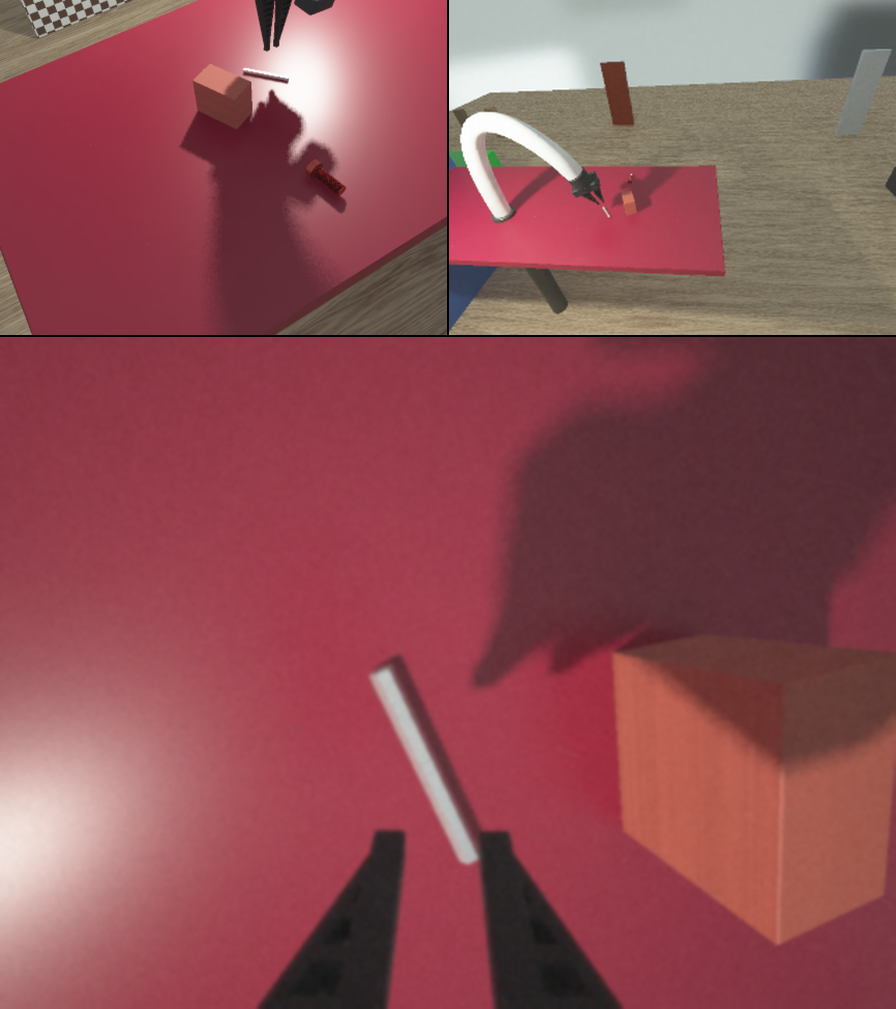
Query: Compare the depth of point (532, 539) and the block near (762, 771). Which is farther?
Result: Point (532, 539) is further.
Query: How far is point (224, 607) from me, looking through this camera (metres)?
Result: Somewhere near 0.126m.
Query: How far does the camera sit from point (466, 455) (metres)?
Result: Depth: 0.139m.
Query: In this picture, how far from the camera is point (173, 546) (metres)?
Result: Roughly 0.120m.
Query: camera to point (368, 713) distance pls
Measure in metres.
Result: Close to 0.144m.
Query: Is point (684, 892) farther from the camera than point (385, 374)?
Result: Yes
